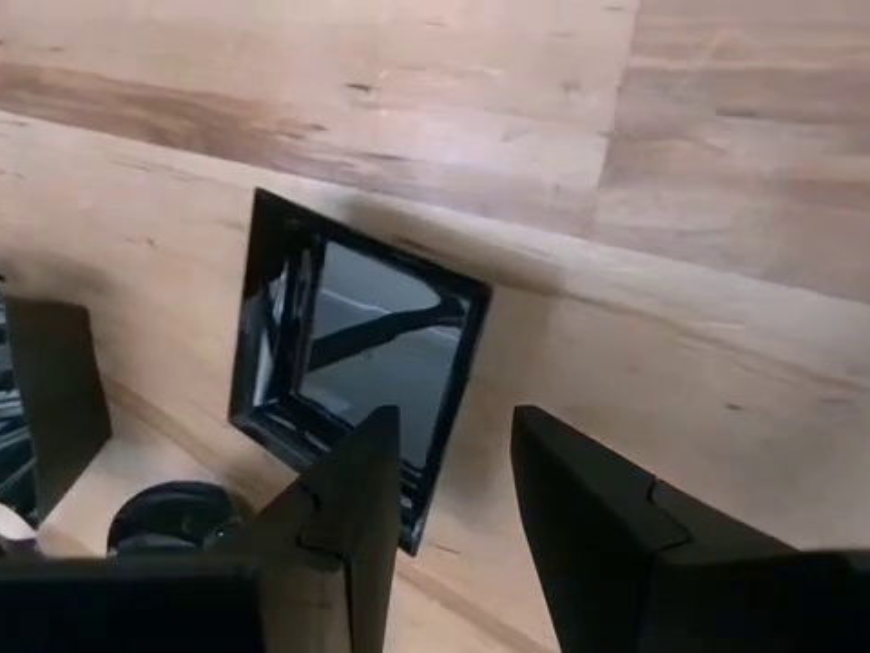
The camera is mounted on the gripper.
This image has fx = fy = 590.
TCP to the small glossy black square plate at column 357, row 374 along tool axis = 2.7cm
sideways offset of the small glossy black square plate at column 357, row 374 from fingertips = 2.2cm left
